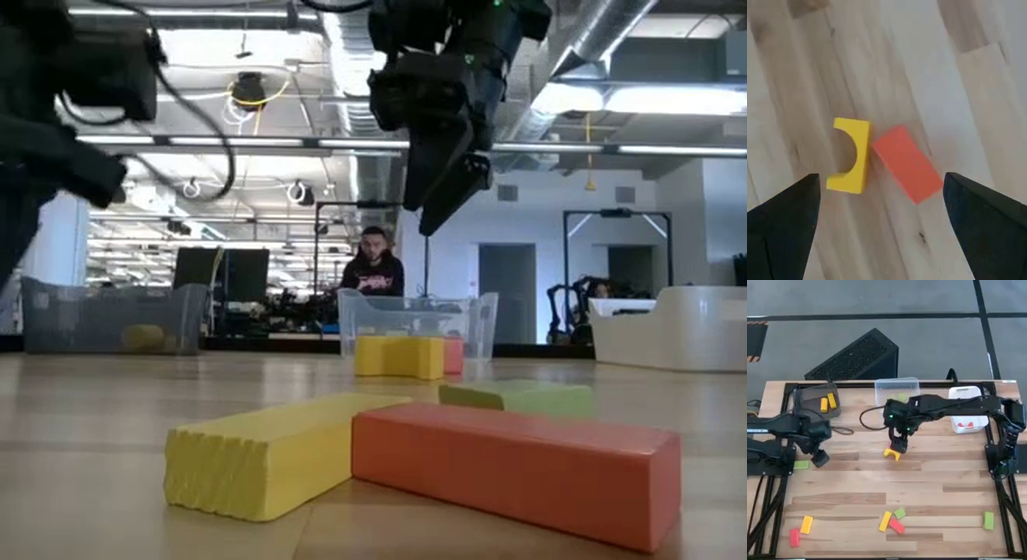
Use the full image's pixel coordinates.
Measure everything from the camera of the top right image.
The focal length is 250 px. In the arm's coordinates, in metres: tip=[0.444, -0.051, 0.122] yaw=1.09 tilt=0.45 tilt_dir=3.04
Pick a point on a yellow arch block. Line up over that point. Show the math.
Yellow arch block: pixel (862, 157)
Where the gripper would land: (892, 171)
Error right in the image ~ -0.025 m
Error up in the image ~ 0.011 m
Image right, in the arm's axes = (cos(yaw), sin(yaw)) = (cos(1.09), sin(1.09)) = (0.462, 0.887)
Image up, in the arm's axes = (-sin(yaw), cos(yaw)) = (-0.887, 0.462)
Move = error right * image right + error up * image up = -0.025 * (0.462, 0.887) + 0.011 * (-0.887, 0.462) = (-0.021, -0.017) m
Target = tip + move = (0.444, -0.051) + (-0.021, -0.017) = (0.423, -0.068) m
Length of the move = sqrt((-0.021)**2 + (-0.017)**2) = 0.027 m
Lined up before the move (within 0.02 m)? 0.027 >= 0.02, so no
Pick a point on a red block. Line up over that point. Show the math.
Red block: pixel (906, 163)
Where the gripper would land: (892, 171)
Error right in the image ~ 0.011 m
Error up in the image ~ 0.007 m
Image right, in the arm's axes = (cos(yaw), sin(yaw)) = (cos(1.09), sin(1.09)) = (0.462, 0.887)
Image up, in the arm's axes = (-sin(yaw), cos(yaw)) = (-0.887, 0.462)
Move = error right * image right + error up * image up = 0.011 * (0.462, 0.887) + 0.007 * (-0.887, 0.462) = (-0.001, 0.013) m
Target = tip + move = (0.444, -0.051) + (-0.001, 0.013) = (0.443, -0.038) m
Length of the move = sqrt((-0.001)**2 + 0.013**2) = 0.013 m
Lined up before the move (within 0.02 m)? 0.013 < 0.02, so yes
